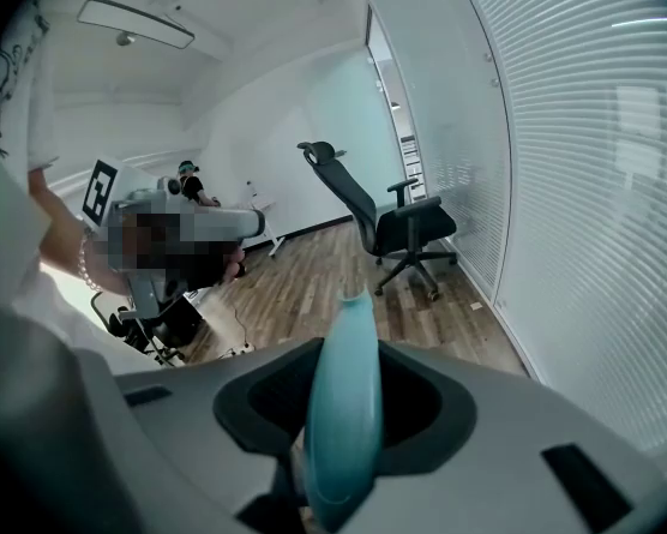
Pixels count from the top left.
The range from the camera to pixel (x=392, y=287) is 1.35 metres.
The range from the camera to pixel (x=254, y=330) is 1.51 metres.
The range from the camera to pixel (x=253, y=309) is 1.80 metres.
